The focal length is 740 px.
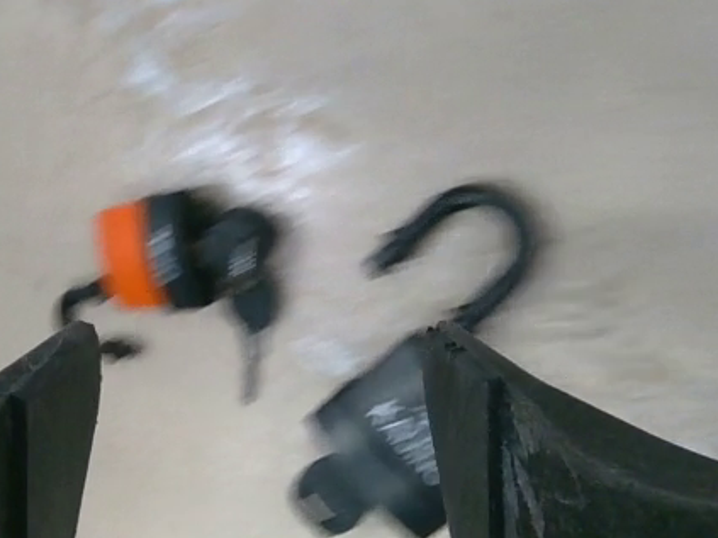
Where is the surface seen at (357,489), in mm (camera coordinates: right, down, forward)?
(-1, 75, 254)

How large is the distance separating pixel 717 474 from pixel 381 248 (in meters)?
0.187

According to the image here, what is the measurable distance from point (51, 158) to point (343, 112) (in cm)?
13.5

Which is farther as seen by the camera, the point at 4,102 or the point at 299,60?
the point at 4,102

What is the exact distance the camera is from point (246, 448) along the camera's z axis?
29.4cm

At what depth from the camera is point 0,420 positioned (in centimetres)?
9.0

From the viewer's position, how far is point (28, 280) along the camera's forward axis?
319mm

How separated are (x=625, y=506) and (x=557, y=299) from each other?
0.606 feet

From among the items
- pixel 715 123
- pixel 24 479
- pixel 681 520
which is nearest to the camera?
pixel 681 520

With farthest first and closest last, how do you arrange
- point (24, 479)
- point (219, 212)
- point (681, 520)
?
point (219, 212) > point (24, 479) > point (681, 520)

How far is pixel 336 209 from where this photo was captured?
26.8cm

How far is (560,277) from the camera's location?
0.248 metres

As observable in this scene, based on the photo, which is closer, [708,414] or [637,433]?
[637,433]

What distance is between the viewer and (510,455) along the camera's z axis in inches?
3.96

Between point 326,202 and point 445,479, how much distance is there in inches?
5.91

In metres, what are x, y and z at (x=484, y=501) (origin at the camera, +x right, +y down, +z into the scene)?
(0.018, 0.034, 0.111)

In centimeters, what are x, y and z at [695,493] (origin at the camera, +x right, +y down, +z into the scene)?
(3.0, 2.0, 7.0)

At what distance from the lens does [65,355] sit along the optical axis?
0.116 m

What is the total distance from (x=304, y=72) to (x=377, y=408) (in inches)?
4.77

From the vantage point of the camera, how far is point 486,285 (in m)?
0.249

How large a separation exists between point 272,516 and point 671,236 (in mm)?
179

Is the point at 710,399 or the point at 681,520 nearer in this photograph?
the point at 681,520

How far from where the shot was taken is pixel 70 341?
123 mm
